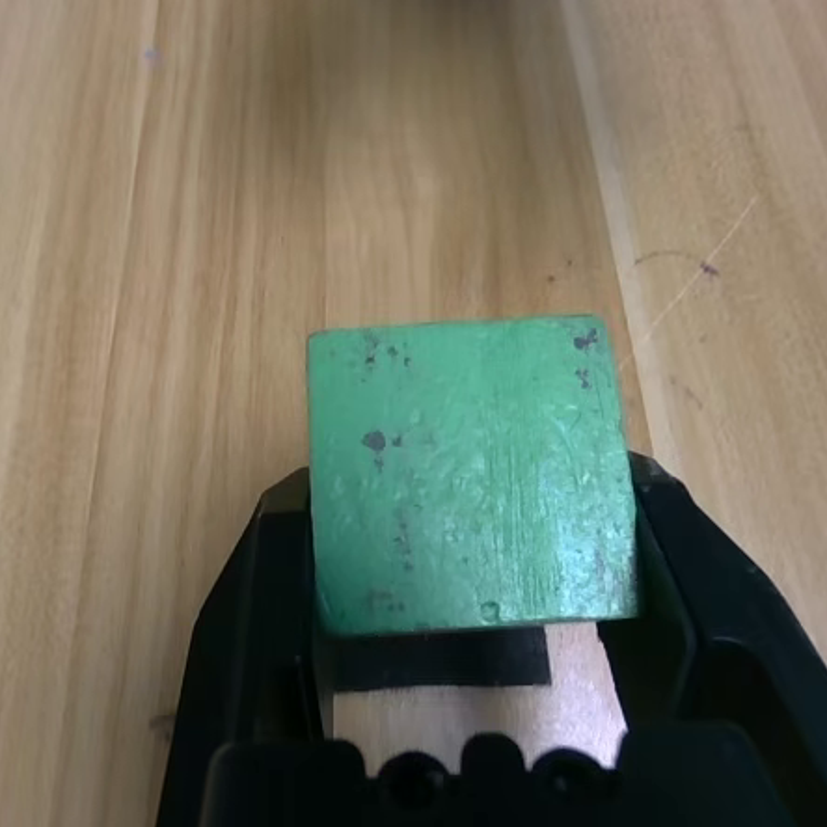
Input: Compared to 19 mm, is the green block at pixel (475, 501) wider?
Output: Yep.
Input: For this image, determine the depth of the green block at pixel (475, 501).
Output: 9.6 cm.
